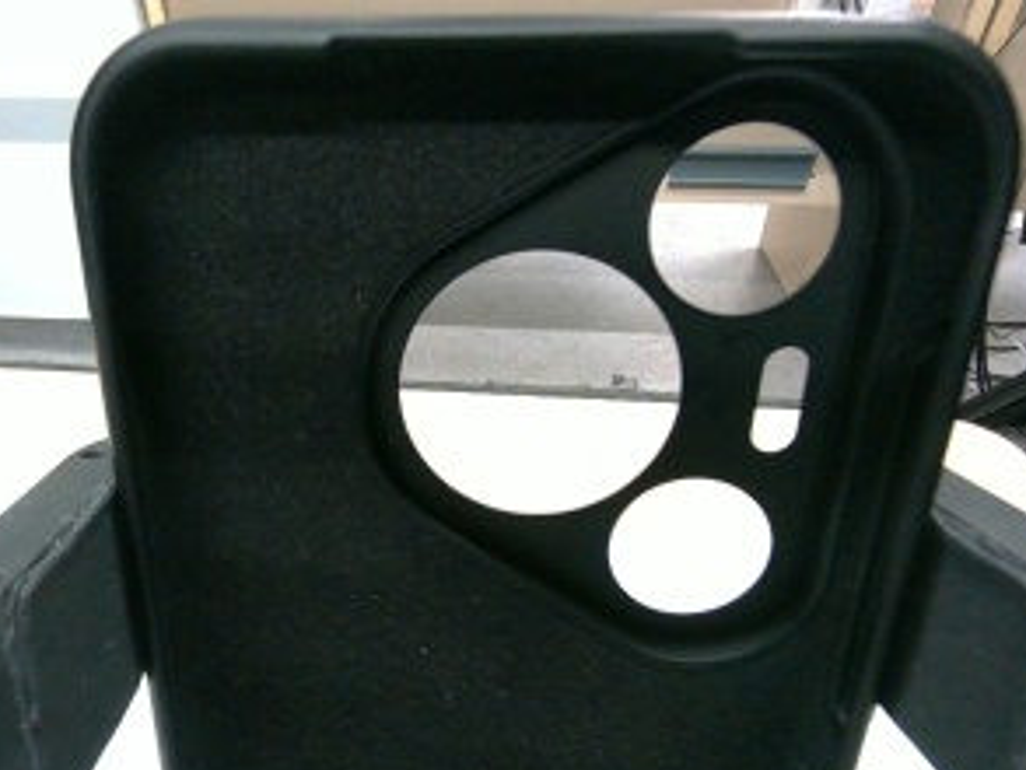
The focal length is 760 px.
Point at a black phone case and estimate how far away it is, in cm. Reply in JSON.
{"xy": [421, 684], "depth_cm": 8.2}
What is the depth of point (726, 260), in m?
1.777
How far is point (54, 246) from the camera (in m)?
1.380
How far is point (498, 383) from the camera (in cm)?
141.4
